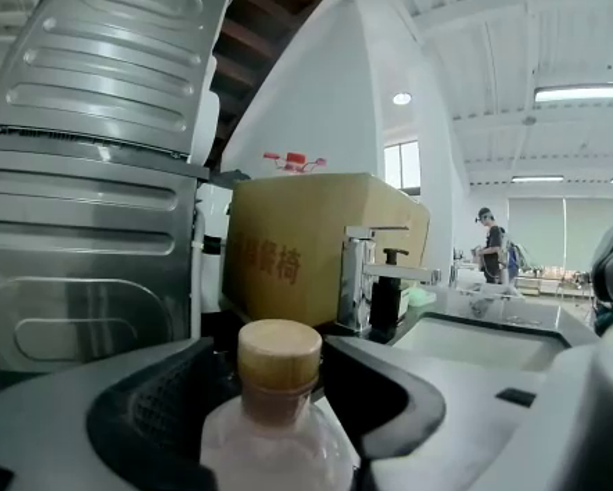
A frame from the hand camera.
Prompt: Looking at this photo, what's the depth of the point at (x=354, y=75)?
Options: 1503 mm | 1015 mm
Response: 1015 mm

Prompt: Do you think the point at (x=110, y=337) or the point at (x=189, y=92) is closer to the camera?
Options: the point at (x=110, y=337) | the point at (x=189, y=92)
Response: the point at (x=110, y=337)

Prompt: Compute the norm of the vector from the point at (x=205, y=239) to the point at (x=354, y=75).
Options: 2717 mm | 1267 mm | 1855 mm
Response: 1267 mm

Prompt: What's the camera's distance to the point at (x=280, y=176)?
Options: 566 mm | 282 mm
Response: 566 mm

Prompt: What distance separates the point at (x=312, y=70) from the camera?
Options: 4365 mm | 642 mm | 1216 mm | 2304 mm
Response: 1216 mm

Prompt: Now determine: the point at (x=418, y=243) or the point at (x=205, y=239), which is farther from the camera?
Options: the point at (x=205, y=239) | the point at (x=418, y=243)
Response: the point at (x=205, y=239)

